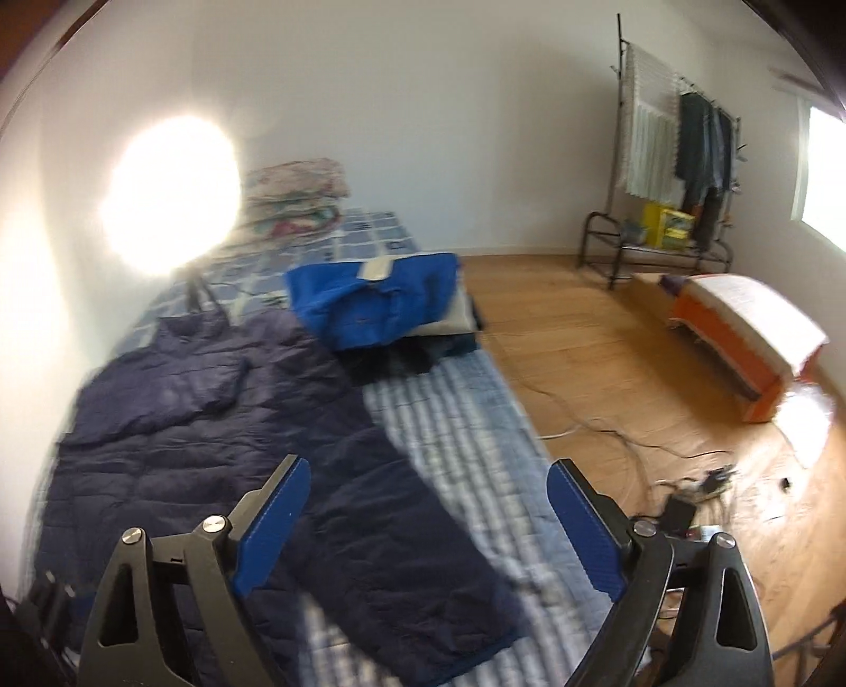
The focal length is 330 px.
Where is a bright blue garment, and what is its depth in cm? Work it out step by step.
Location: (381, 302)
Edge pixels: (292, 311), (456, 294)
Size in the image = sqrt((456 - 292)^2 + (311 - 294)^2) = 165 px
Real size ≈ 27.8 cm
Depth = focal length * real size / size in the image = 330 * 27.8 / 165 = 55.6 cm
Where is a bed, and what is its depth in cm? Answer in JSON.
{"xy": [466, 423], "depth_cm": 45.8}
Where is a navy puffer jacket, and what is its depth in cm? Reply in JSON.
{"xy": [175, 455], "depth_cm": 36.0}
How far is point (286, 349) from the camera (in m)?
0.486
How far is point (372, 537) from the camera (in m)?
0.308
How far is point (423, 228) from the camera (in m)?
1.790
